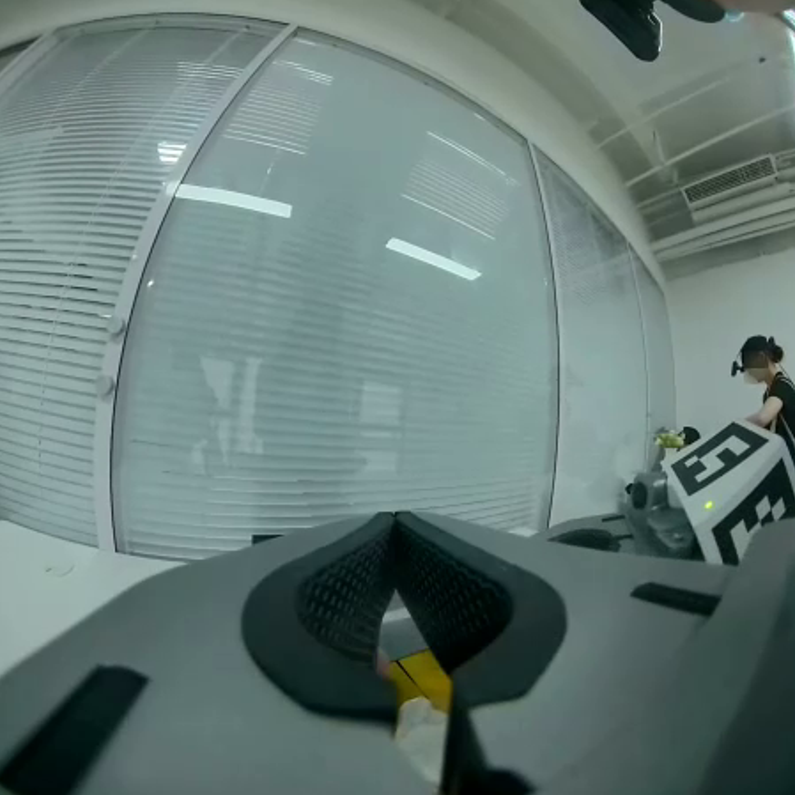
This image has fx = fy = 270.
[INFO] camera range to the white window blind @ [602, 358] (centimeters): 93.1
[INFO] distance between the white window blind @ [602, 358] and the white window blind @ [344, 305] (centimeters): 107.9
